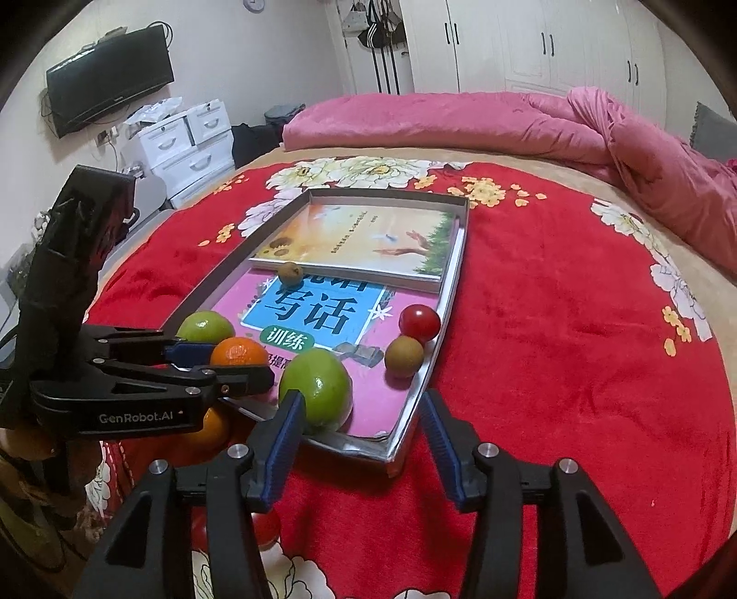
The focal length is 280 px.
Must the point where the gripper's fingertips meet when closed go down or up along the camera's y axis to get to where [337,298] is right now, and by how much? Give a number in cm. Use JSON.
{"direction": "up", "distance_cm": 5.8}

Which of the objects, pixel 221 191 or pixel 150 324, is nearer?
pixel 150 324

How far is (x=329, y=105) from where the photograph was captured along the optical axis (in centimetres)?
69.9

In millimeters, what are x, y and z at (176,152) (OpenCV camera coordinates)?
(-956, -860, 998)

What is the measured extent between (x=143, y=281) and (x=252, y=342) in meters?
0.327

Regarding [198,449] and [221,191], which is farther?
[221,191]

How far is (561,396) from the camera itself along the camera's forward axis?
15.4cm

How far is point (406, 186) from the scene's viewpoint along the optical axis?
1.266ft

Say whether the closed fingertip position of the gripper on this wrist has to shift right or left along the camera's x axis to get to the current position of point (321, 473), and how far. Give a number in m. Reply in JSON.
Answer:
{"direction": "left", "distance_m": 0.027}

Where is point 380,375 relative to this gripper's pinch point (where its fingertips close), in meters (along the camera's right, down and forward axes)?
(0.009, -0.001, 0.058)

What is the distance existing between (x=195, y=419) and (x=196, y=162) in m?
1.582

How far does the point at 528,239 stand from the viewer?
25.7cm

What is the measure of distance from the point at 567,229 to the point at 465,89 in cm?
242.7

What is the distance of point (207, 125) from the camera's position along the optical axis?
1064 mm

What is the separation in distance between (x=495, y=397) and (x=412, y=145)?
25.38 inches

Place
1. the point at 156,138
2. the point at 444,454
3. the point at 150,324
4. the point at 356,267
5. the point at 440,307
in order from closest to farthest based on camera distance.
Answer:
the point at 444,454, the point at 440,307, the point at 356,267, the point at 150,324, the point at 156,138

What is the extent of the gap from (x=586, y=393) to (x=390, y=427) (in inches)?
5.62

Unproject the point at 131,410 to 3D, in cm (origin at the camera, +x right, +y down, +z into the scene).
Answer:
(-9.0, 3.4, 7.7)

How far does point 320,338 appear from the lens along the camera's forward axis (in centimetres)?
21.6

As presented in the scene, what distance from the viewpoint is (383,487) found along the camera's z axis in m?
0.140

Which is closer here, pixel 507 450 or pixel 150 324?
pixel 507 450

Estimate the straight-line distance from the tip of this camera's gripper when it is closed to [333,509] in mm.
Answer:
72

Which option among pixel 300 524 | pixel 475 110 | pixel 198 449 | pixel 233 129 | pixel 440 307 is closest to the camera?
pixel 300 524

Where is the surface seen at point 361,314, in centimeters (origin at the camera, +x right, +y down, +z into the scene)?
(-0.3, -0.7, 22.9)

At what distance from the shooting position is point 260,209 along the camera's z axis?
0.402m

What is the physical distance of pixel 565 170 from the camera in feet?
1.463

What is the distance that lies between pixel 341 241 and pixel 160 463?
0.883 feet
